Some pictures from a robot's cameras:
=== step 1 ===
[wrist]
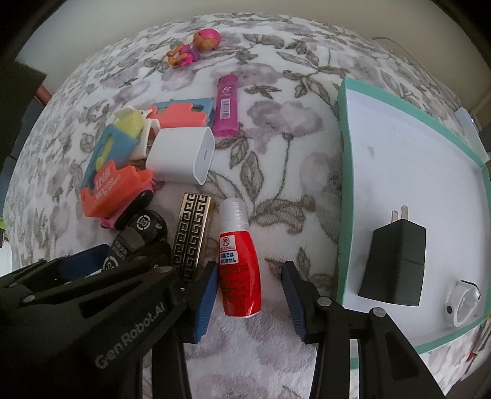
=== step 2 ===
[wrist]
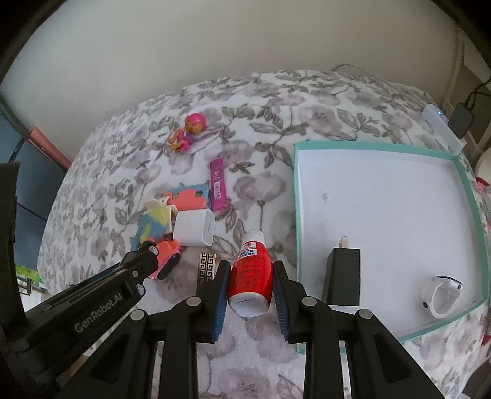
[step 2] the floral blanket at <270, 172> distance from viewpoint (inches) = 9.8
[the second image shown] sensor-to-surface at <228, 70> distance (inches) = 15.9
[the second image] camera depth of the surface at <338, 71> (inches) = 13.3
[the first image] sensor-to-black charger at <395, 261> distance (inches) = 3.3
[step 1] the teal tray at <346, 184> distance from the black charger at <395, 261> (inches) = 2.4
